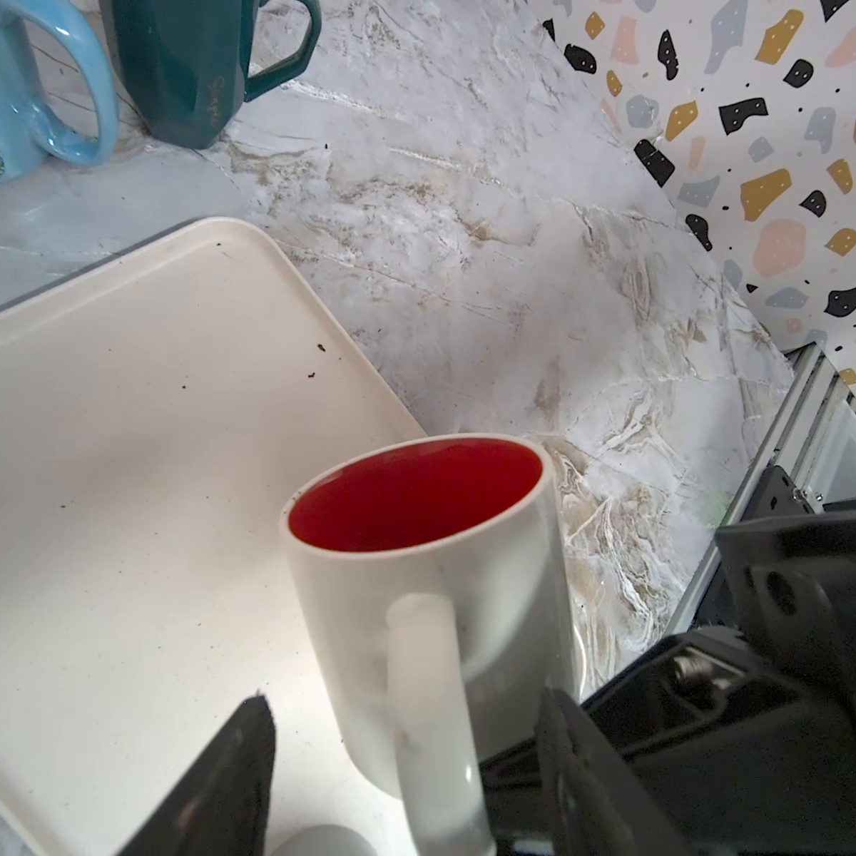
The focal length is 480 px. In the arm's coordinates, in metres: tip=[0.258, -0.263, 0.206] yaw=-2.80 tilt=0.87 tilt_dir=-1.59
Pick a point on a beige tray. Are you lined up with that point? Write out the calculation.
Beige tray: at (16, 503)
Going straight down, the gripper lands at: (405, 728)
Offset right in the picture ~ -0.128 m
Offset up in the picture ~ 0.074 m
Picture right, in the arm's axes = (cos(yaw), sin(yaw)) = (cos(-2.80), sin(-2.80)) = (-0.942, -0.335)
Picture up, in the arm's axes = (-sin(yaw), cos(yaw)) = (0.335, -0.942)
Move = offset right * picture right + offset up * picture up = -0.128 * (-0.942, -0.335) + 0.074 * (0.335, -0.942) = (0.145, -0.027) m
Target = tip + move = (0.258, -0.263) + (0.145, -0.027) = (0.403, -0.290) m
Distance to move = sqrt(0.145**2 + (-0.027)**2) = 0.147 m
Lined up (within 0.02 m)? 0.147 >= 0.02, so no
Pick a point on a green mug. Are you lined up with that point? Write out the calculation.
Green mug: at (177, 43)
Going straight down, the gripper lands at: (405, 728)
Offset right in the picture ~ -0.082 m
Offset up in the picture ~ 0.290 m
Picture right, in the arm's axes = (cos(yaw), sin(yaw)) = (cos(-2.80), sin(-2.80)) = (-0.942, -0.335)
Picture up, in the arm's axes = (-sin(yaw), cos(yaw)) = (0.335, -0.942)
Move = offset right * picture right + offset up * picture up = -0.082 * (-0.942, -0.335) + 0.290 * (0.335, -0.942) = (0.174, -0.246) m
Target = tip + move = (0.258, -0.263) + (0.174, -0.246) = (0.432, -0.509) m
Distance to move = sqrt(0.174**2 + (-0.246)**2) = 0.301 m
Lined up (within 0.02 m)? 0.301 >= 0.02, so no
